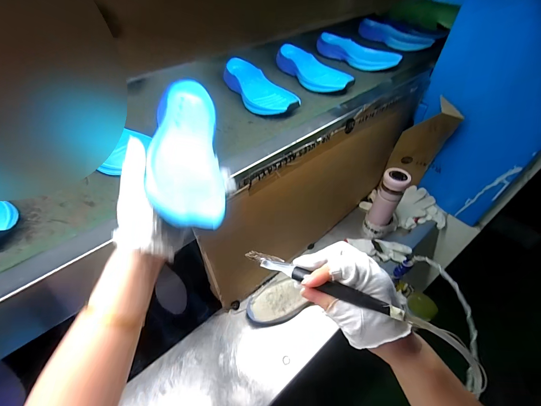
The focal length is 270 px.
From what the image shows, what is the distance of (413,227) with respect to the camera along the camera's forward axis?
892mm

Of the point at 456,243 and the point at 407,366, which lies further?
the point at 456,243

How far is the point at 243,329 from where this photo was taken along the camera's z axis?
68.8 cm

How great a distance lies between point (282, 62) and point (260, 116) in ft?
0.778

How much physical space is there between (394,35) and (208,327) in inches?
41.40

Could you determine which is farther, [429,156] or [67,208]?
[429,156]

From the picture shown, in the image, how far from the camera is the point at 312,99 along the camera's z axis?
62.6 cm

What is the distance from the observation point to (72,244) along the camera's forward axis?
1.143 feet

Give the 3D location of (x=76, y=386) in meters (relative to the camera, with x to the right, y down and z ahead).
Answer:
(-0.178, 0.168, 0.252)

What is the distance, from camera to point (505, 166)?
73.3 cm

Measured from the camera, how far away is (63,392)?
0.248 m

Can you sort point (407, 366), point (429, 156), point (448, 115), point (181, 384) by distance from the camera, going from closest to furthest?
point (407, 366) < point (181, 384) < point (448, 115) < point (429, 156)

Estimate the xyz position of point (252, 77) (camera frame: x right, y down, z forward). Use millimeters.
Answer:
(-43, -296, 649)

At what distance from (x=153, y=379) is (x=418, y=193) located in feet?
3.076

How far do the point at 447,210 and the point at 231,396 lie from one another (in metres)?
0.844

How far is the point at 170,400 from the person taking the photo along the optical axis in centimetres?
59.0

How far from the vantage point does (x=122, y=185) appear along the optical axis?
29.6cm

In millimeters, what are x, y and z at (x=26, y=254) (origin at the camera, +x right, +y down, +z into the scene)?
(-304, 65, 343)

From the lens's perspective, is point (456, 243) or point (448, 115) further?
point (456, 243)

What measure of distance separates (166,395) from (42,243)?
441 millimetres

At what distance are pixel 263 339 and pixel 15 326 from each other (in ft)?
1.557

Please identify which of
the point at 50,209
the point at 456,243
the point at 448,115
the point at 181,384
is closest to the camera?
the point at 50,209

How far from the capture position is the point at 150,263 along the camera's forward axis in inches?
11.96
